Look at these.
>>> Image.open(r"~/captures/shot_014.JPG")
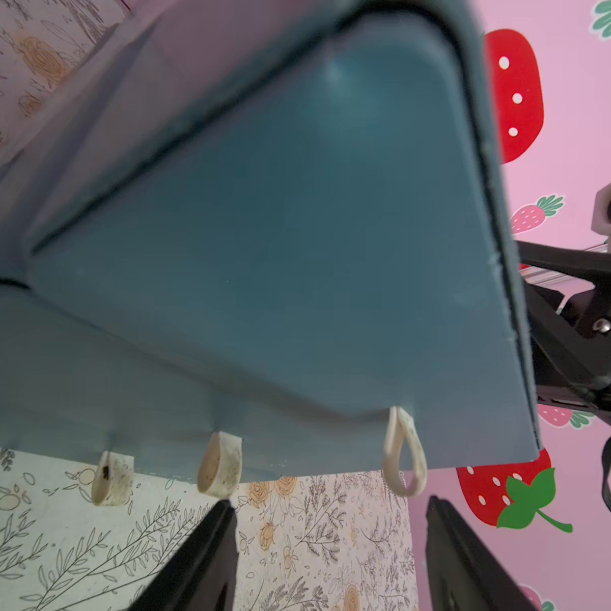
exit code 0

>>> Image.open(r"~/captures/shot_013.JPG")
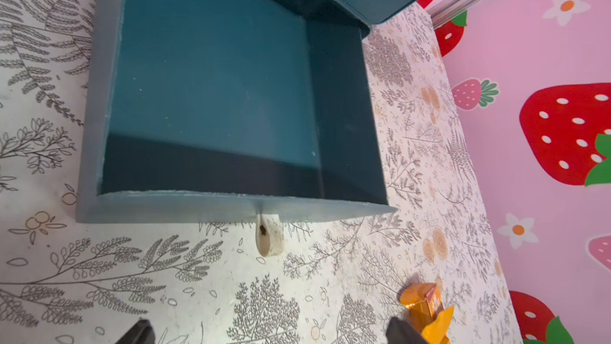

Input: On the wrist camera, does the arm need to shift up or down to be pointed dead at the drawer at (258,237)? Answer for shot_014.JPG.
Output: Up.
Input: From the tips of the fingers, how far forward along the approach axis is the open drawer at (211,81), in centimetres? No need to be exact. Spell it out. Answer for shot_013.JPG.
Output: Fourteen centimetres.
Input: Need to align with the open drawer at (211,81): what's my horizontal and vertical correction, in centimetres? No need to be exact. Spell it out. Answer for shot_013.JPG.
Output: Four centimetres to the left, then four centimetres up.
